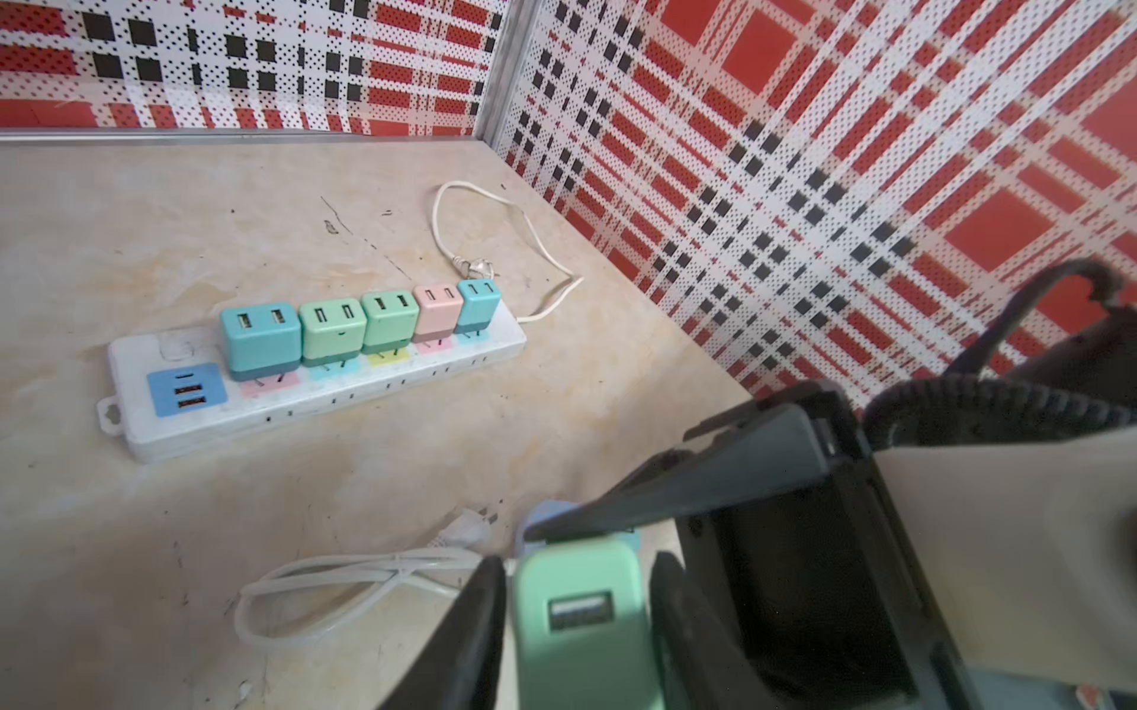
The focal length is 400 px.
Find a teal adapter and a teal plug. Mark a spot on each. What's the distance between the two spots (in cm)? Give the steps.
Teal adapter: pixel (392, 306), depth ~ 32.0 cm
Teal plug: pixel (586, 661), depth ~ 7.1 cm
Offset across the image ~ 17.1 cm
Depth offset = 32.0 - 7.1 = 24.9 cm
Distance = sqrt(offset across the image**2 + depth offset**2) = sqrt(17.1**2 + 24.9**2) = 30.2 cm
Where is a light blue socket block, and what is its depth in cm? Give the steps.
Location: (262, 329)
Edges: (257, 305), (269, 374)
Size in pixels = sqrt((269 - 257)**2 + (374 - 305)**2) = 70 px
Real size ~ 4.6 cm
Depth = focal length * real size / size in pixels = 400 * 4.6 / 70 = 26.3 cm
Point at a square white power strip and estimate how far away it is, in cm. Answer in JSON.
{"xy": [163, 422], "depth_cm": 24.3}
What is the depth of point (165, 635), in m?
0.21
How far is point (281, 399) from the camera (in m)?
0.28
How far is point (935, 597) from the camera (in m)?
0.10
